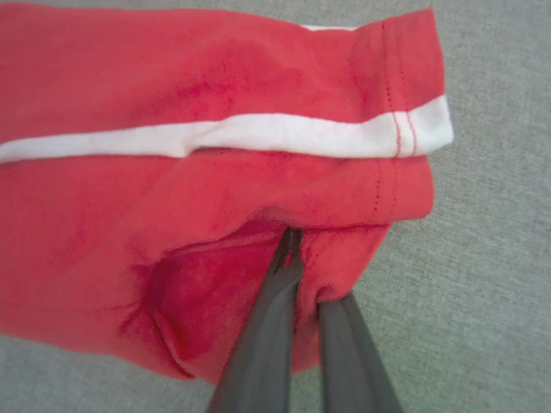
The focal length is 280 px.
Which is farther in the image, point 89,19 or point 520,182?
point 89,19

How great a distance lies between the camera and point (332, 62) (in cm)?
10.7

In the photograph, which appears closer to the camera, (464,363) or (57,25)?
(464,363)

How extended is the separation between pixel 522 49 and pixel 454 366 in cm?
14.7

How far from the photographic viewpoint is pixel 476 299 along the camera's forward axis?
100 millimetres

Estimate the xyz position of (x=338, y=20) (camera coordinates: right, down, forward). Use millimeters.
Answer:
(32, -96, 142)

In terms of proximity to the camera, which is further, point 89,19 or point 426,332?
point 89,19

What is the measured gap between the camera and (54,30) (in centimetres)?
13.1

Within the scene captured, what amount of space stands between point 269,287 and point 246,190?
3.3 cm

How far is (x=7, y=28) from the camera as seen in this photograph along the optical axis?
0.138 meters

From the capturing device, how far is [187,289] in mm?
103

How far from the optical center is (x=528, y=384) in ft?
0.303

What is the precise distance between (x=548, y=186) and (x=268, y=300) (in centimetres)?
12.3

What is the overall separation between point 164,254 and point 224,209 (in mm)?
27

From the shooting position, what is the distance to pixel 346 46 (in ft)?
0.360

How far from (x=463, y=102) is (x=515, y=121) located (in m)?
0.024

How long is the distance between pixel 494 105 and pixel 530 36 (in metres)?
0.047

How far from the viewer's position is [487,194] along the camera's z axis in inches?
4.28

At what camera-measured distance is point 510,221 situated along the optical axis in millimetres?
105

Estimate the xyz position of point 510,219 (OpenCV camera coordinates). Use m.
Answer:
(0.093, 0.005, 0.105)

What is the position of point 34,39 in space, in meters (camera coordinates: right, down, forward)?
(-0.111, -0.077, 0.132)
